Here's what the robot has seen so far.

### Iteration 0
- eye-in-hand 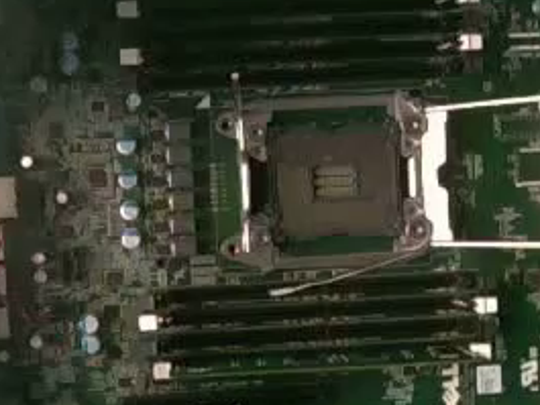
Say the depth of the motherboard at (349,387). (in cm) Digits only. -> 37.0
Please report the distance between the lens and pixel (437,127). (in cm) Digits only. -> 36.2
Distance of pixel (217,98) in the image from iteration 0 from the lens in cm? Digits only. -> 35.8
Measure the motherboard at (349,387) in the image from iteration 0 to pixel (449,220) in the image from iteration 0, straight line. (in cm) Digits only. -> 8.8

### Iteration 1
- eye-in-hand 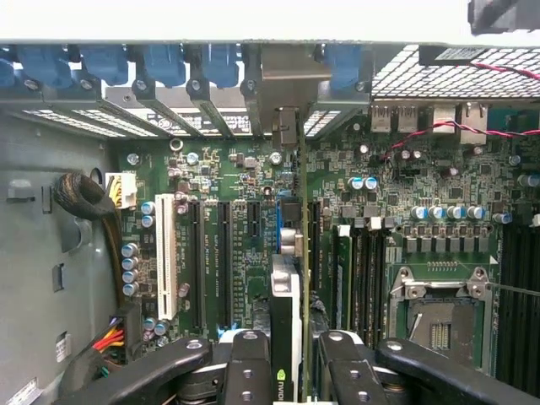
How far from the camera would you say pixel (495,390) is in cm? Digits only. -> 7.9
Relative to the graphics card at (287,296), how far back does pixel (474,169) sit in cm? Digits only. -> 11.2
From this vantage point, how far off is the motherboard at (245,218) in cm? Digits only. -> 23.6
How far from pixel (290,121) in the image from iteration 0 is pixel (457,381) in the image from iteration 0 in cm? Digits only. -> 14.2
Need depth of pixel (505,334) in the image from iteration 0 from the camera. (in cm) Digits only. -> 38.0

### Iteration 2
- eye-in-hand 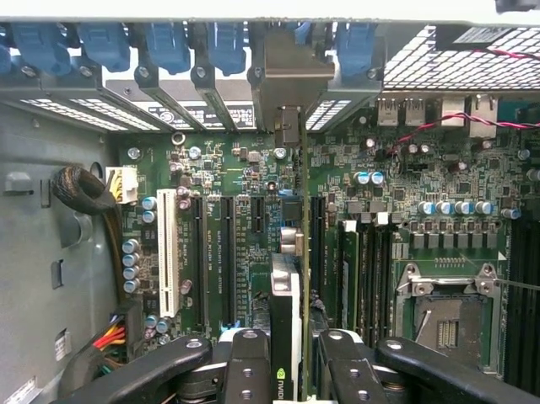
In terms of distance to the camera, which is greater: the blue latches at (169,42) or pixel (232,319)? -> pixel (232,319)
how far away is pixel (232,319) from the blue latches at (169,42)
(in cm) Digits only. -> 18.4
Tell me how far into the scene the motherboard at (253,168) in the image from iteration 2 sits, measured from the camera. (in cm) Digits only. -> 22.8
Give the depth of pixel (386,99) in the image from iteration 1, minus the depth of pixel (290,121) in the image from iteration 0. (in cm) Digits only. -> -16.6
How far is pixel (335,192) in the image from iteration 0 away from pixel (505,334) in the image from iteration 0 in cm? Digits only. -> 10.4
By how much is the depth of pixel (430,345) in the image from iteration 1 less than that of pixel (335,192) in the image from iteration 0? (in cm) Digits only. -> 12.3
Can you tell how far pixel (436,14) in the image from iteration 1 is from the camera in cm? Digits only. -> 8.2
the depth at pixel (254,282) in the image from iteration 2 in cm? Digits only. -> 23.4
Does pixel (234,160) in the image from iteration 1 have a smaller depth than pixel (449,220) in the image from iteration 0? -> Yep
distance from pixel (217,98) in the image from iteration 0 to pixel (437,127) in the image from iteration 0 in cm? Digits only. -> 9.7
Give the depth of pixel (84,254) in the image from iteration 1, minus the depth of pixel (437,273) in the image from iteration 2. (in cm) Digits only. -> -3.2
